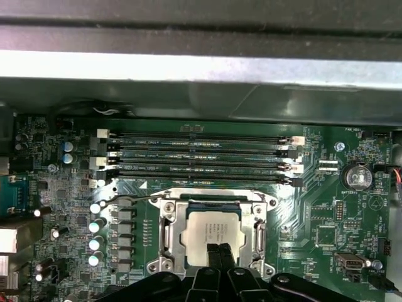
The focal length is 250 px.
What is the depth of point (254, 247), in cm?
19.2
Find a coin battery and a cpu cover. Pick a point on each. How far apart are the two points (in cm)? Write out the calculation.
Coin battery: pixel (358, 176), depth ≈ 19.3 cm
Cpu cover: pixel (169, 235), depth ≈ 19.2 cm
Offset in the image plane ≈ 15.4 cm
Depth offset = 19.3 - 19.2 = 0.1 cm
Distance = √(offset in the image plane² + depth offset²) = √(15.4² + 0.1²) = 15.4 cm
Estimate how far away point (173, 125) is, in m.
0.196
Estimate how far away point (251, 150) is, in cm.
19.5
